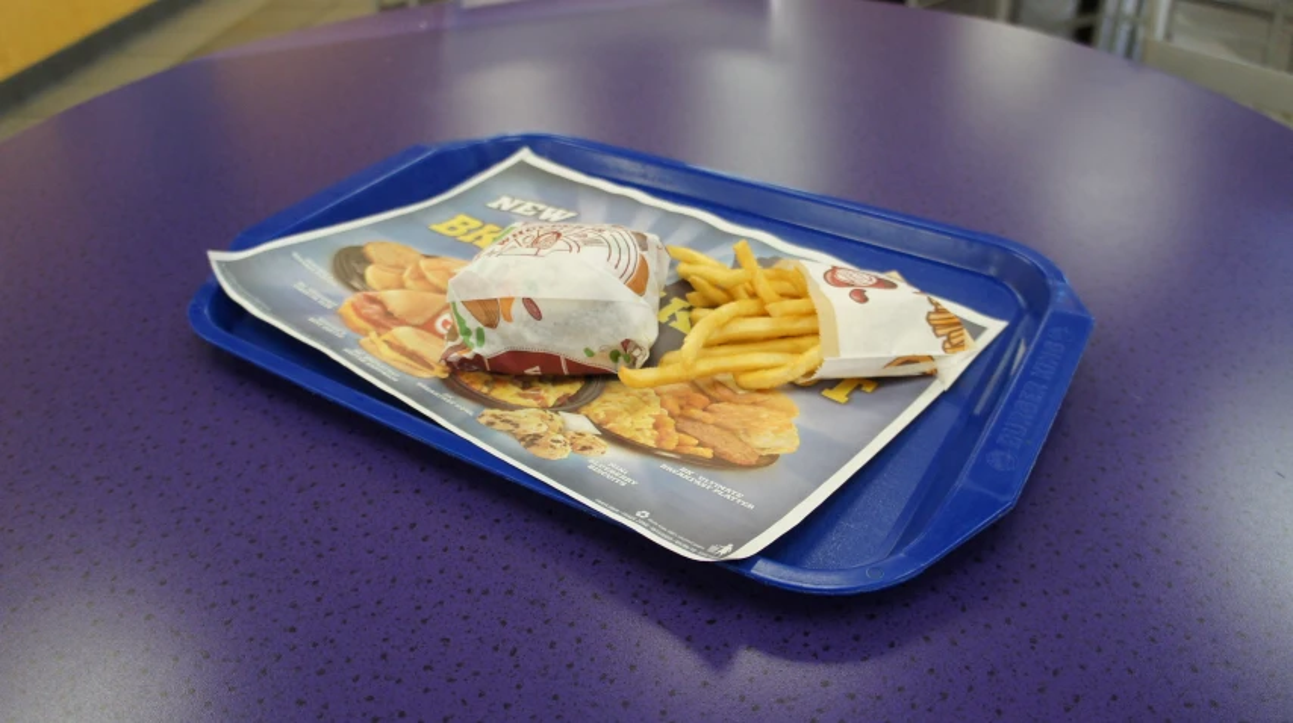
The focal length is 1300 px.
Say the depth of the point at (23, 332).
0.712 meters
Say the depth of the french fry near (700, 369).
0.606 meters
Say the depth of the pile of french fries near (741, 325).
0.632 meters
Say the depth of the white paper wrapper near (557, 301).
0.616 meters
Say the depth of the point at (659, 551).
0.545 meters
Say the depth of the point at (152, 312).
0.726 meters
